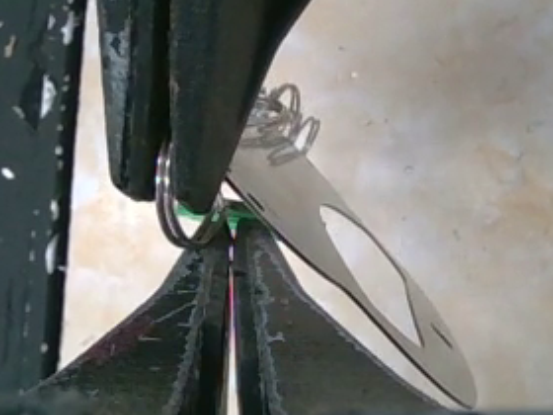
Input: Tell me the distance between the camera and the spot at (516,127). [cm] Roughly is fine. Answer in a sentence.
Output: Along the camera's viewing axis, the spot at (516,127) is 31 centimeters out.
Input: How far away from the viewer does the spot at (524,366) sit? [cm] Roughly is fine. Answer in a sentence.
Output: The spot at (524,366) lies at roughly 30 centimeters from the camera.
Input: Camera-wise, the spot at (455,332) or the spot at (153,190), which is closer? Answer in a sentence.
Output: For the spot at (455,332) versus the spot at (153,190), closer to the camera is the spot at (153,190).
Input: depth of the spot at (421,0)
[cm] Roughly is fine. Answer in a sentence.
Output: The spot at (421,0) sits 32 centimeters from the camera.
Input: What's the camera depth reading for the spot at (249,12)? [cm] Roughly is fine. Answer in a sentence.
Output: The spot at (249,12) has a depth from the camera of 12 centimeters.
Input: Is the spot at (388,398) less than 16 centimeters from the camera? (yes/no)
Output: Yes
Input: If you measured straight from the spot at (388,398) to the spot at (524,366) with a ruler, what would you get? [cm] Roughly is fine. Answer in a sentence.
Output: The distance separating the spot at (388,398) and the spot at (524,366) is roughly 24 centimeters.
